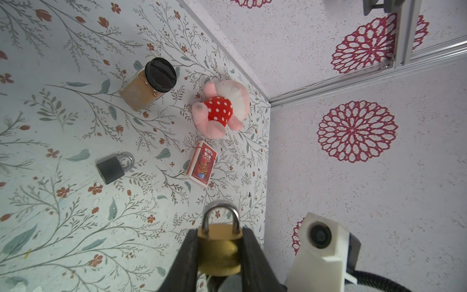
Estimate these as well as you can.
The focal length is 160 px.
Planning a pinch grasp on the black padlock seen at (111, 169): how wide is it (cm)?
3.2cm, roughly.
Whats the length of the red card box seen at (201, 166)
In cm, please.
It comes to about 8.9cm.
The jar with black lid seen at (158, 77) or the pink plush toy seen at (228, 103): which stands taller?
The jar with black lid is taller.
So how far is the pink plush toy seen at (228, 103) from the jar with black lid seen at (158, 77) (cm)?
About 20.2cm, straight-line.
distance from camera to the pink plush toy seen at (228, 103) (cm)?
The depth is 40.0cm.
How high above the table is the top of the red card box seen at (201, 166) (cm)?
It reaches 2.0cm.
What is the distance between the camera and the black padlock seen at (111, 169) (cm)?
The black padlock seen at (111, 169) sits about 25.4cm away.
